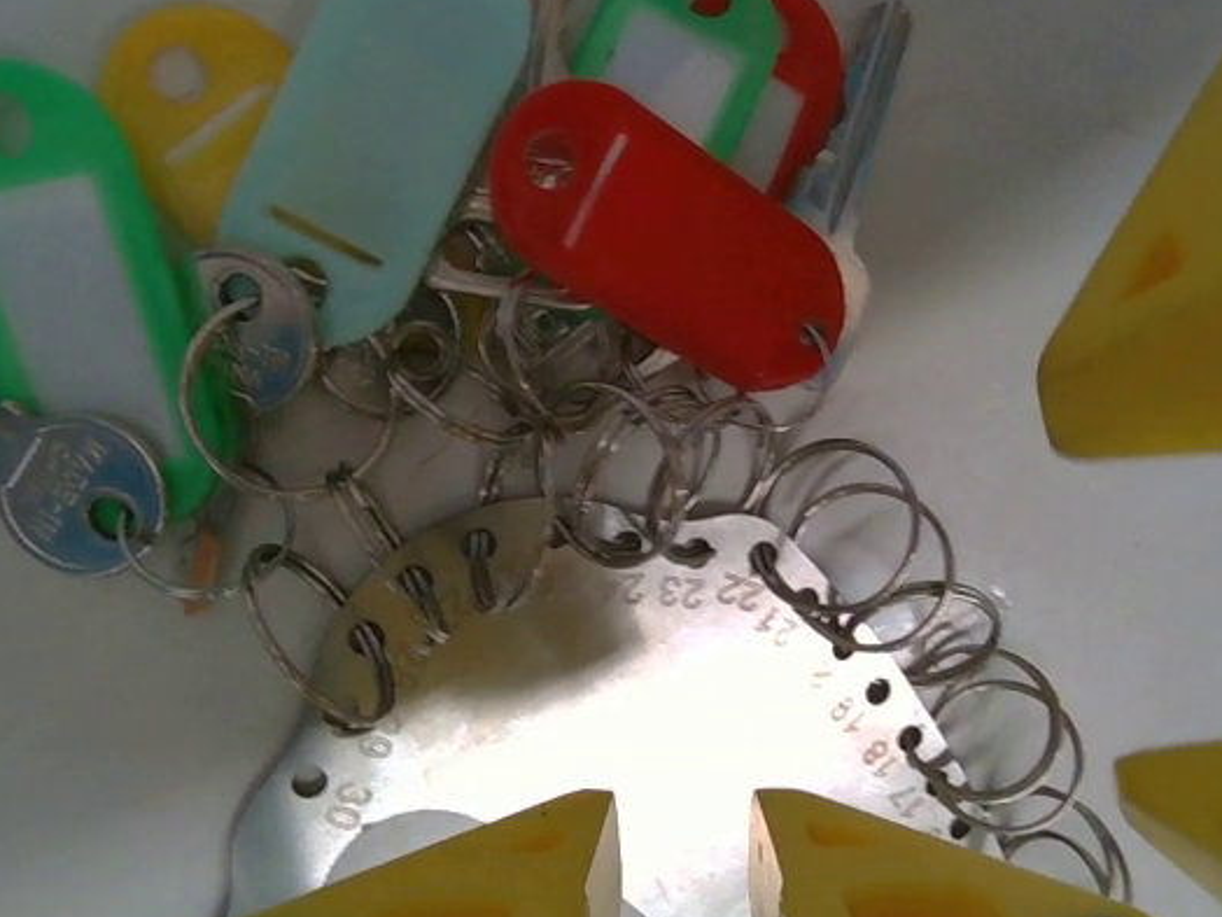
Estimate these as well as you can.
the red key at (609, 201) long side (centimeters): 4.8
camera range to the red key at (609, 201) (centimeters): 10.1
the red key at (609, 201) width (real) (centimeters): 2.2
